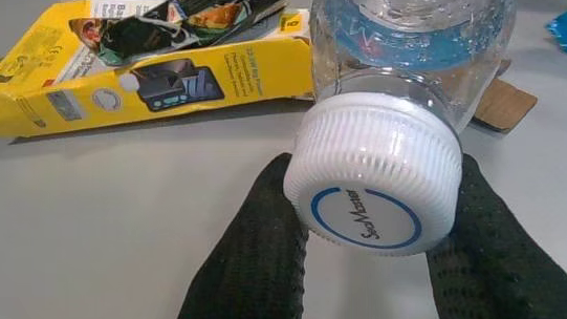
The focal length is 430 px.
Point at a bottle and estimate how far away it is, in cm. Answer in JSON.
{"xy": [414, 9], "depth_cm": 10.0}
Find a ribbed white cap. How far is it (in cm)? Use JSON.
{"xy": [374, 171], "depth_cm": 6.5}
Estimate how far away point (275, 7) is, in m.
0.272
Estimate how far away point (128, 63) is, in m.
0.215
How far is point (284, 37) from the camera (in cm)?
21.1
